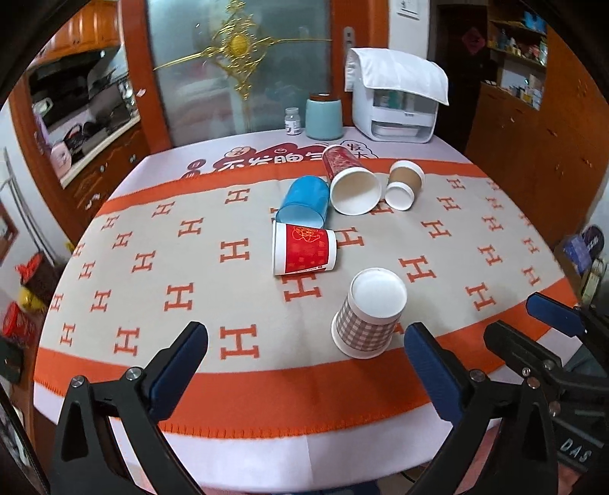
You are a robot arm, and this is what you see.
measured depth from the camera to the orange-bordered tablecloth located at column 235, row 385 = 8.7 inches.
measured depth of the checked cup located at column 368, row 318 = 7.5 inches.
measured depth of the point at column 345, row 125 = 28.5 inches.
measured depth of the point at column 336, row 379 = 8.9 inches.
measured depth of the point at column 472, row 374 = 2.5 inches.
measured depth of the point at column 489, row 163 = 57.2 inches.
